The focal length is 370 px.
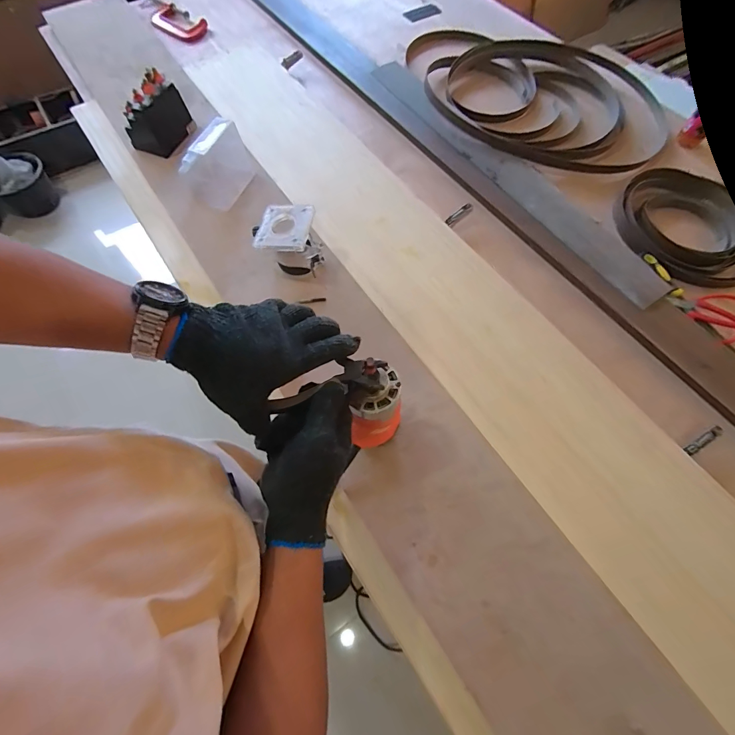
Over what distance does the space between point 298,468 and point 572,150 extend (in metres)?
0.96

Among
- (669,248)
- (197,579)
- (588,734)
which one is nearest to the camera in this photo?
(197,579)

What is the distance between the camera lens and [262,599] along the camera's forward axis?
0.31m

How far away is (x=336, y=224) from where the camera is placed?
0.74 meters

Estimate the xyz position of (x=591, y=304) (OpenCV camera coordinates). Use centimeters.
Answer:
(41.6, -11.6, 69.0)

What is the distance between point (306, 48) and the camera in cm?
102.7

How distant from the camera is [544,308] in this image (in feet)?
2.39

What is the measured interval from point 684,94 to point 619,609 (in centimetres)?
150.5

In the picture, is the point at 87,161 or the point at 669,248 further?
the point at 87,161

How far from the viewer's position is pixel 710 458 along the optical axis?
0.59 m

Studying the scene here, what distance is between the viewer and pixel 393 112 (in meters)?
0.91

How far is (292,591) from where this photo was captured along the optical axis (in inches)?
12.35

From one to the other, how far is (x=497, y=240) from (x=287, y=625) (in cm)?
72.2

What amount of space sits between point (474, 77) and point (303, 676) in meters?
1.26

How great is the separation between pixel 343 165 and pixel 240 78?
42.0 centimetres

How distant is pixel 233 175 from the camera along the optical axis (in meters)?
0.72

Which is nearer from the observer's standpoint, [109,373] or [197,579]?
[197,579]

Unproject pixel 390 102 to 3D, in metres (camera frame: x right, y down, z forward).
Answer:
(0.057, -0.657, 0.921)

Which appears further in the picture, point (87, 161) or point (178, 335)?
point (87, 161)

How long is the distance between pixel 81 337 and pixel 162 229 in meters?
0.52

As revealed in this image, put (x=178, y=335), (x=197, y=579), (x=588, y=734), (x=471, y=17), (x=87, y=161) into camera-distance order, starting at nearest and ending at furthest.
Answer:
1. (x=197, y=579)
2. (x=178, y=335)
3. (x=588, y=734)
4. (x=471, y=17)
5. (x=87, y=161)

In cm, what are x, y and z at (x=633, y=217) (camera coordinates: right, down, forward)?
(56.4, -31.8, 78.9)

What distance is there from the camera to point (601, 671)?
44.7cm
